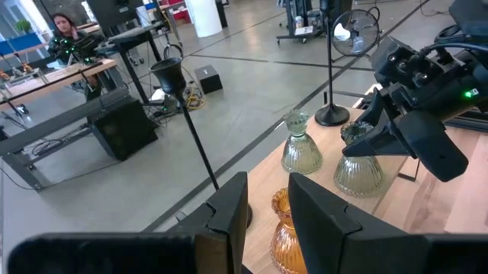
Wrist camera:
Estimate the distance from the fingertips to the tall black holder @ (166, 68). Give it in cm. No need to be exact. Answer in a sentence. The gap from the gripper tips to the tall black holder @ (166, 68) is around 16 centimeters.
